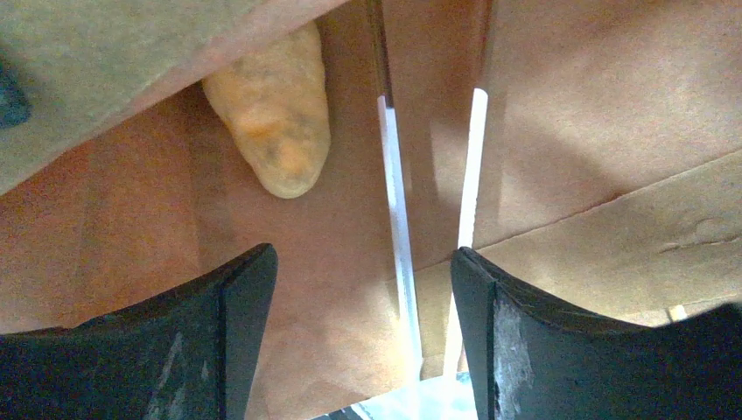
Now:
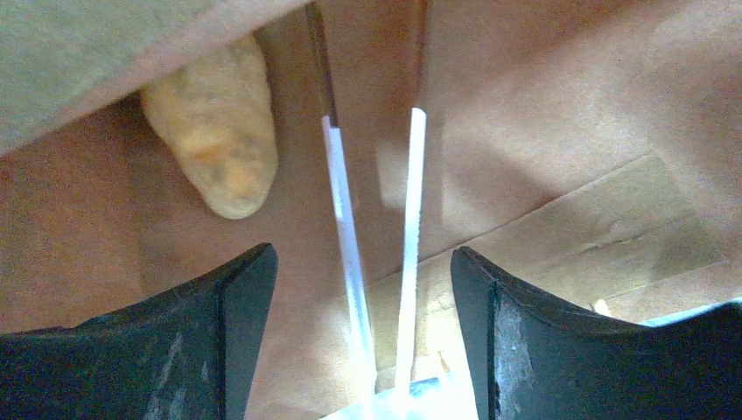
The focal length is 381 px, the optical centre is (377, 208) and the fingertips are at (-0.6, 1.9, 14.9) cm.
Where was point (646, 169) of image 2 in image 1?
out of view
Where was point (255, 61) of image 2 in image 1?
[311, 39]
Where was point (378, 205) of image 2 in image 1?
[433, 189]
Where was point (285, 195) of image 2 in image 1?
[338, 174]
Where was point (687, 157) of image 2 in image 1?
out of view
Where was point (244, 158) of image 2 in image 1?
[297, 137]
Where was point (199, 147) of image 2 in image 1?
[254, 126]
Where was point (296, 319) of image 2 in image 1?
[343, 301]
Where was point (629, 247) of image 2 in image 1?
[719, 249]
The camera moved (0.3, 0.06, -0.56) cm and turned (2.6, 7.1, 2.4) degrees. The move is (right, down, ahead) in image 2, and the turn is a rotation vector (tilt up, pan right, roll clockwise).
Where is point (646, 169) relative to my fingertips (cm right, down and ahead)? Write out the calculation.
Match in image 1: out of view, so can't triangulate
Depth by eye ≈ 16.8 cm
Right of the camera = (x − centre x) × depth / focal length = (646 − 377) × 16.8 / 381 = 11.9 cm
Down from the camera = (y − centre y) × depth / focal length = (169 − 208) × 16.8 / 381 = -1.7 cm
Offset = (right, down, depth) − fingertips = (11.9, -1.7, 16.8) − (-0.6, 1.9, 14.9) = (12.5, -3.6, 1.9) cm
Between the fingers? no
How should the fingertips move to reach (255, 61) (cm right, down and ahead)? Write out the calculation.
Match in image 1: (311, 39)
Lens distortion: small
Corrected for the turn = (311, 39) rotated by (-2.6, -7.1, -2.4) degrees = (256, 58)
Parallax in y = 58 − 61 = -3 px, too small to triangulate
Depth by eye ≈ 20.1 cm
Right of the camera = (x − centre x) × depth / focal length = (255 − 377) × 20.1 / 381 = -6.4 cm
Down from the camera = (y − centre y) × depth / focal length = (61 − 208) × 20.1 / 381 = -7.8 cm
Offset = (right, down, depth) − fingertips = (-6.4, -7.8, 20.1) − (-0.6, 1.9, 14.9) = (-5.8, -9.7, 5.2) cm
Between the fingers? no
